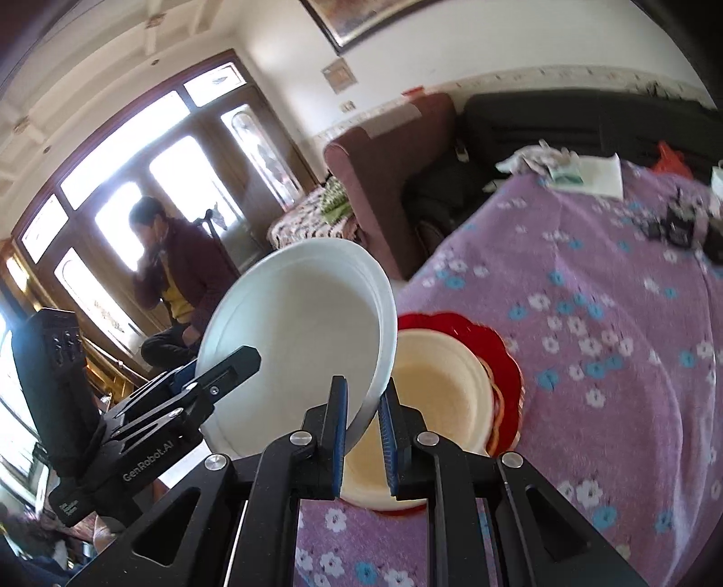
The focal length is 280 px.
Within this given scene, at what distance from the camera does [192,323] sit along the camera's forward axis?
1.037 metres

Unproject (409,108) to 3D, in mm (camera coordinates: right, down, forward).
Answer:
(287, -1123, 1208)

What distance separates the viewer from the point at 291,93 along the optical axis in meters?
2.220

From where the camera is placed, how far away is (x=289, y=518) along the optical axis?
0.165 ft

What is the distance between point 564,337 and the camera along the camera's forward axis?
232mm

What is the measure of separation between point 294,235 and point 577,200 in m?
2.095

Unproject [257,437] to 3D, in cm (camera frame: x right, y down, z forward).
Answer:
(-6.4, 8.1, 15.7)

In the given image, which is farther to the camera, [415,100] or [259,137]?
[259,137]

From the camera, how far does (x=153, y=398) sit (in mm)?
154

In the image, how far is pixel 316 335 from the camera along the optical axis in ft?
0.597

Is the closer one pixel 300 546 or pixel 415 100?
pixel 300 546

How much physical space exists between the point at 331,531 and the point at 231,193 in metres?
3.113

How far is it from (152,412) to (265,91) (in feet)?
11.757

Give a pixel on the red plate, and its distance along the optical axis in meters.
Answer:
[502,352], 0.215 meters

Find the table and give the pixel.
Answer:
(610,361)

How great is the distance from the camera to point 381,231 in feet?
4.576

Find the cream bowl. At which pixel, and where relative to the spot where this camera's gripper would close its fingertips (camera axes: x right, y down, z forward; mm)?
[434,407], offset (61, 40, 80)

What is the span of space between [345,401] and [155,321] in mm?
3042

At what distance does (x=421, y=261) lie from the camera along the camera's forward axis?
1620 mm

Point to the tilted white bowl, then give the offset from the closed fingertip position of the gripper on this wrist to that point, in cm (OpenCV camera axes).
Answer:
(298, 334), offset (-4.1, -2.1, 5.9)

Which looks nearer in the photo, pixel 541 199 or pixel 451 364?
pixel 451 364
